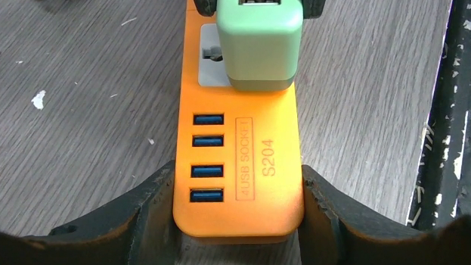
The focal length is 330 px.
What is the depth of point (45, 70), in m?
0.172
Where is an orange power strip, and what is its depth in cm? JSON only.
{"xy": [237, 206], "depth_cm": 11.9}
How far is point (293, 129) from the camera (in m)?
0.130
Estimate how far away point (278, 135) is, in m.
0.129
